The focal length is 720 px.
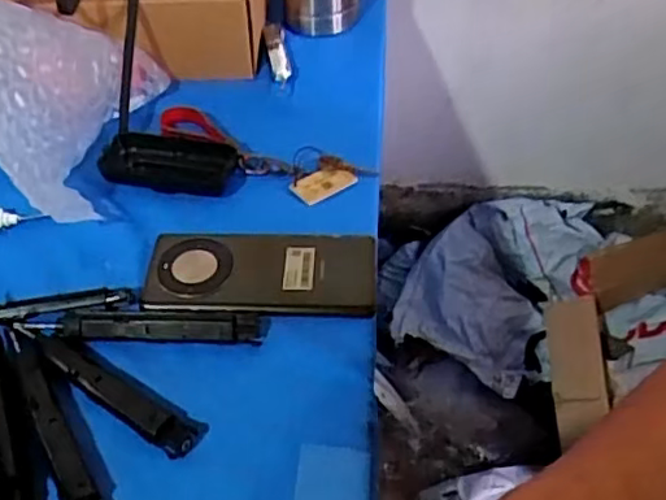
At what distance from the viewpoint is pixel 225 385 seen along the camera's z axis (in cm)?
45.1

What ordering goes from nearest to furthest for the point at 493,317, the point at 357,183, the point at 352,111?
the point at 357,183, the point at 352,111, the point at 493,317

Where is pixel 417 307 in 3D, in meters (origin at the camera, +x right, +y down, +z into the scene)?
(0.118, 0.083, 1.055)

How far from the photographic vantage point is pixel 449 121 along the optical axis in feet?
3.223

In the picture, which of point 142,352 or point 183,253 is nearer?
point 142,352

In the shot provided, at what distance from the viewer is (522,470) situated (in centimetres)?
106.1

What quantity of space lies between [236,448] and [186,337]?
8.8 cm

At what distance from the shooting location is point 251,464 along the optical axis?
0.415 metres

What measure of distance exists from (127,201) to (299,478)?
27.4 centimetres

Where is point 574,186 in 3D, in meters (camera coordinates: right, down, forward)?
(0.332, -0.087, 1.055)

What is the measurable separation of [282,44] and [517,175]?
0.465 m

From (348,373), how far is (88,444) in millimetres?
165

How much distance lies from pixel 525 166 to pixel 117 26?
0.597 metres

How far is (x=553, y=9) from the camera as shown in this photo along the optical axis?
2.919 ft

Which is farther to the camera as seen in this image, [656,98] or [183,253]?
[656,98]

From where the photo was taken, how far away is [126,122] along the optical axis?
65.3 centimetres

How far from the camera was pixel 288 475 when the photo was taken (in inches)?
16.13

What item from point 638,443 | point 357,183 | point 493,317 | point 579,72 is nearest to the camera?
point 638,443

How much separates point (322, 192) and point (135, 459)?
255 millimetres

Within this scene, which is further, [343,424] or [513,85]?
[513,85]

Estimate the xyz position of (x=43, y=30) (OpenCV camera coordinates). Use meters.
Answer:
(-0.231, -0.175, 0.561)

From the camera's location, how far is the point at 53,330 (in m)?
0.472

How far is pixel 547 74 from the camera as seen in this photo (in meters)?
0.938
